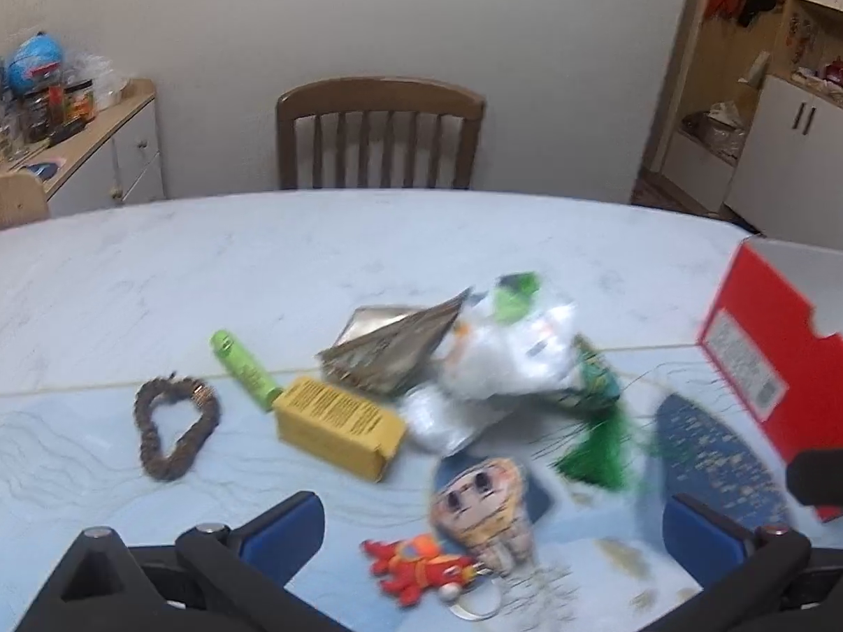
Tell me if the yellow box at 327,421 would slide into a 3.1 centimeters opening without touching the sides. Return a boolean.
false
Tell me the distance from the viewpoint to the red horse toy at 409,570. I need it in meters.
approx. 0.239 meters
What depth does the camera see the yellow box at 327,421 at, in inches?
approx. 11.0 inches
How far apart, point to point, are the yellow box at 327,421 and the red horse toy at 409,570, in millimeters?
approx. 95 millimeters
